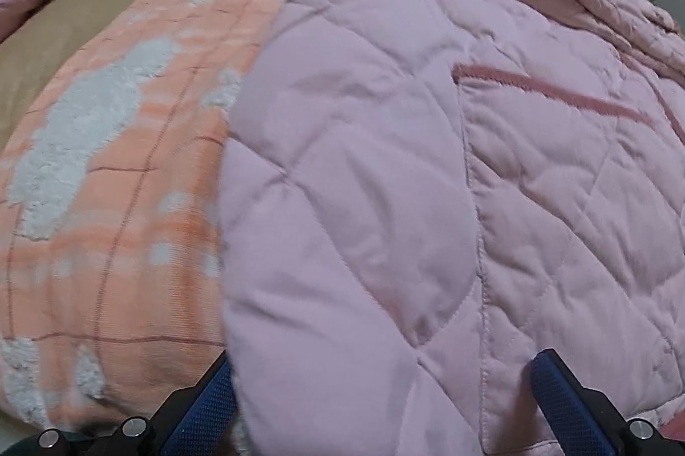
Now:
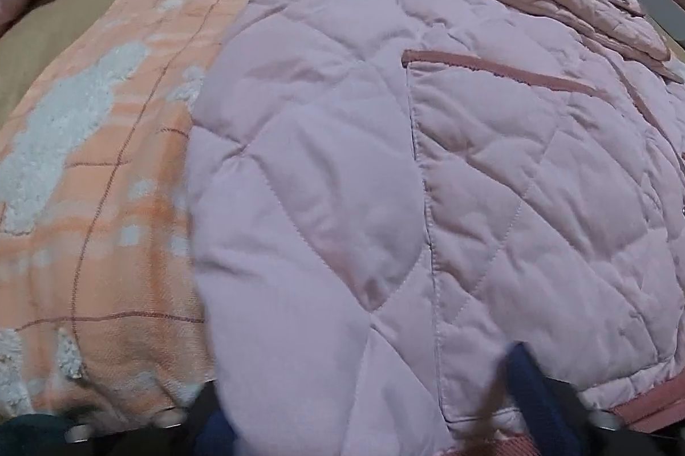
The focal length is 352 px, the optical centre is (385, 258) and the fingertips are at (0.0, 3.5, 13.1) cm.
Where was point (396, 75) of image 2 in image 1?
[447, 92]
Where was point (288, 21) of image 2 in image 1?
[332, 26]
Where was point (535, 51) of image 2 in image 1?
[580, 69]
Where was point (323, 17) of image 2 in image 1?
[368, 24]
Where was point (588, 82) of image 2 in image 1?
[631, 105]
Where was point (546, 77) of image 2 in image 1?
[594, 100]
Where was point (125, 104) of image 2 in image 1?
[153, 105]
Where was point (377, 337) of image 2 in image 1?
[422, 373]
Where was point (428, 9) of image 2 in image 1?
[474, 20]
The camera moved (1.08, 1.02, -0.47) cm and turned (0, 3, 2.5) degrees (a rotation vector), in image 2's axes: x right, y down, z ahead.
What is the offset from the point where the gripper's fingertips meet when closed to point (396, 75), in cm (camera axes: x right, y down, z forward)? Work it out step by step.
In image 1: (447, 92)
Lens distortion: too large to triangulate
Depth ≈ 13.7 cm
Right of the camera ≈ 0.5 cm
Down from the camera ≈ -7.9 cm
From the fingertips = (right, down, depth) − fingertips = (0.5, -7.9, 13.7) − (0.0, 3.5, 13.1) = (0.5, -11.4, 0.6) cm
If I closed now, would that point be between the fingertips? no
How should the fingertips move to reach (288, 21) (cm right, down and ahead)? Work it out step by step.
In image 1: (332, 26)
Lens distortion: too large to triangulate
Depth ≈ 13.9 cm
Right of the camera ≈ -4.8 cm
Down from the camera ≈ -11.7 cm
From the fingertips = (right, down, depth) − fingertips = (-4.8, -11.7, 13.9) − (0.0, 3.5, 13.1) = (-4.8, -15.2, 0.8) cm
If I closed now, would that point be between the fingertips? no
